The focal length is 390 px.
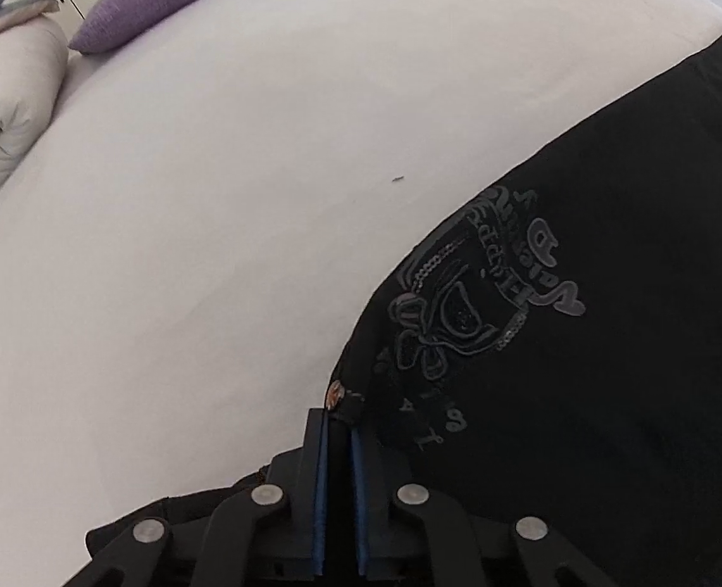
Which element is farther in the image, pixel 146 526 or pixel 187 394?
pixel 187 394

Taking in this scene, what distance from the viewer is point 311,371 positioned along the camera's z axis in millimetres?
198

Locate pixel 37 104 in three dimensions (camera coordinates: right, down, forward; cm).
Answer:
(-57.7, -36.1, 47.5)

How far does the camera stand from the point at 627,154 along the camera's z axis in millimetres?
137

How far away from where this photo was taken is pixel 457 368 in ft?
0.41

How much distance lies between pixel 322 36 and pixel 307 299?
0.31 metres

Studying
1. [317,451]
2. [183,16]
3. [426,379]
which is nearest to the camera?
[317,451]

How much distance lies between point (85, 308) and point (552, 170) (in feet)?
1.06

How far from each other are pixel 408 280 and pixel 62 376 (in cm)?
27.4

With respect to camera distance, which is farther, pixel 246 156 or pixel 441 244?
pixel 246 156

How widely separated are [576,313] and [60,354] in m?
0.34

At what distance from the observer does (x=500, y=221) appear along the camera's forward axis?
127 millimetres

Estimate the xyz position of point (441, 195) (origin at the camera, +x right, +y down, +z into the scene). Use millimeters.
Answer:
(47, -56, 222)

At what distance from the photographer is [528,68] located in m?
0.26

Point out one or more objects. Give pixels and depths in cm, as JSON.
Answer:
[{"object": "white bed", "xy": [209, 164], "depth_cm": 29.8}]

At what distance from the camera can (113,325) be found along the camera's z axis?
24.5 cm

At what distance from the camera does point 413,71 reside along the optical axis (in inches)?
11.36

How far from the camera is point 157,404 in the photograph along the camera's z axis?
20.9 centimetres
